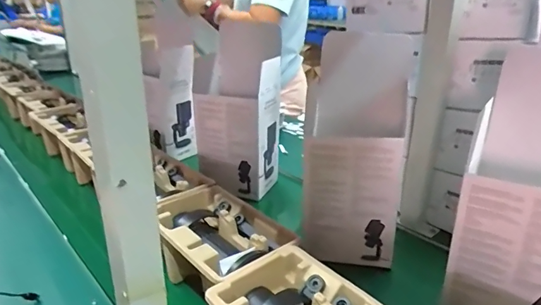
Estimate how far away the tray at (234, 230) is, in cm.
62.1
